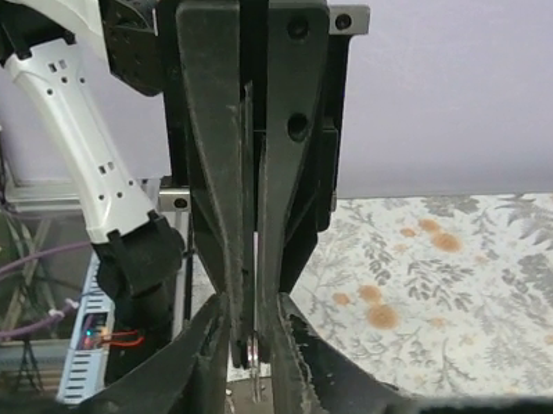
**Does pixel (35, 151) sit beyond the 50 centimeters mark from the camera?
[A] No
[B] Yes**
B

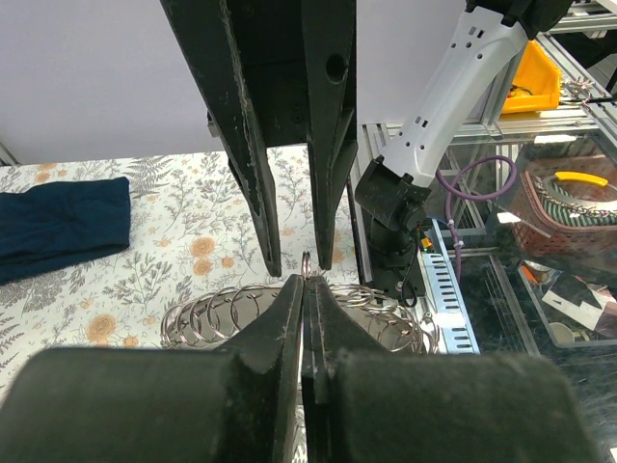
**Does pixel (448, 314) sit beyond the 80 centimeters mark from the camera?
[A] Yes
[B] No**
B

